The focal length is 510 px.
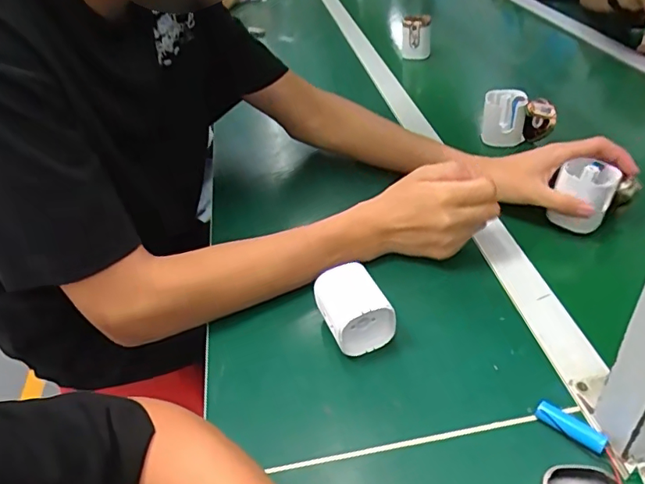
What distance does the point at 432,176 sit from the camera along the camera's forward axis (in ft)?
1.686

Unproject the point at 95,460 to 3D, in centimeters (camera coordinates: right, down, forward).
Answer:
(-13.8, 13.3, 31.4)

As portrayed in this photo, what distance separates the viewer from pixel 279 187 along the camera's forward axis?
2.631 ft

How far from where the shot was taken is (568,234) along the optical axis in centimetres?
58.8

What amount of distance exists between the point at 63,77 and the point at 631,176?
1.896 ft

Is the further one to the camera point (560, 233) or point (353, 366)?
point (560, 233)

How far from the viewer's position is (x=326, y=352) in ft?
1.528

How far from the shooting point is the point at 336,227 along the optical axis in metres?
0.530

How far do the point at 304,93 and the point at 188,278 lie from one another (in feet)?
1.264

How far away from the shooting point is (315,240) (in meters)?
0.531

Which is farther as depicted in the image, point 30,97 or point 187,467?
point 30,97

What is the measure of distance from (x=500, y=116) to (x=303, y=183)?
11.88 inches

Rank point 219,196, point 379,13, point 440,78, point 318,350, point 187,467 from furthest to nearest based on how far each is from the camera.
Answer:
point 379,13
point 440,78
point 219,196
point 318,350
point 187,467

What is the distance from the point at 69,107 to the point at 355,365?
0.341 metres

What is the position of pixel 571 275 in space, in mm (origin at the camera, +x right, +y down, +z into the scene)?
(281, 38, 581)

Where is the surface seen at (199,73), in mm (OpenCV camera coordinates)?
(-170, -233, 713)

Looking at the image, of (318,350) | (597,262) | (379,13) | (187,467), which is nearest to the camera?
(187,467)

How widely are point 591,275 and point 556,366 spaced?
0.192 m

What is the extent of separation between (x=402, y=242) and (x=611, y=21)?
0.956 m

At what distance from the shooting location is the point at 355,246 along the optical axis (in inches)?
21.35

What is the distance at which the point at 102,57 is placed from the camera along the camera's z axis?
56.4 centimetres

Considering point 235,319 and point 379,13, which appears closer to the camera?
point 235,319

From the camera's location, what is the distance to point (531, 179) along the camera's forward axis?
572 millimetres
